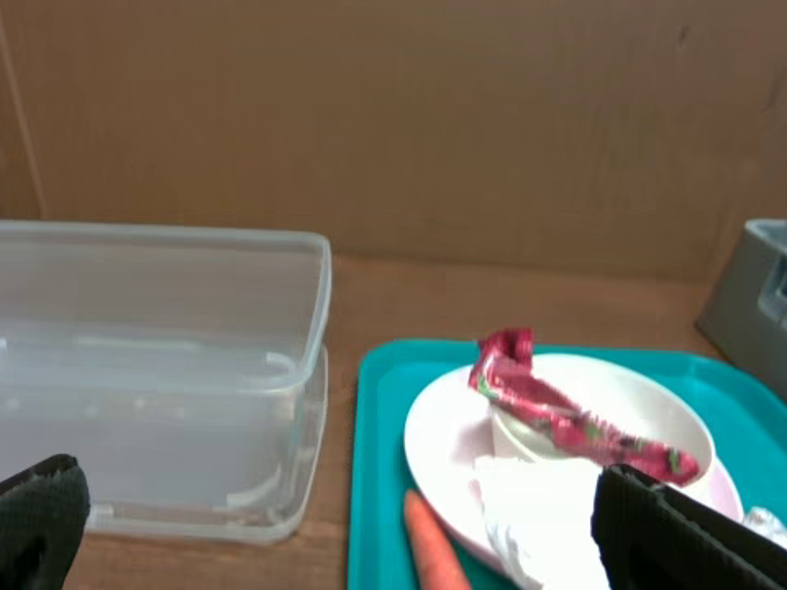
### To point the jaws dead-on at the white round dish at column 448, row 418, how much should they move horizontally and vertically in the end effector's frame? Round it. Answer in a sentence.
Go 0.07 m to the right and 0.16 m down.

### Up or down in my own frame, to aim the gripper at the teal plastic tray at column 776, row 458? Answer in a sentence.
Move down.

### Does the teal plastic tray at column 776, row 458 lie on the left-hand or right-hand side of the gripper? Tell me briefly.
Confirmed: right.

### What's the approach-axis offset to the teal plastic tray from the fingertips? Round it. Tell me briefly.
0.19 m from the fingertips.

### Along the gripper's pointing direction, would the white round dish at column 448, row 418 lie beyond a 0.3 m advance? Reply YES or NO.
NO

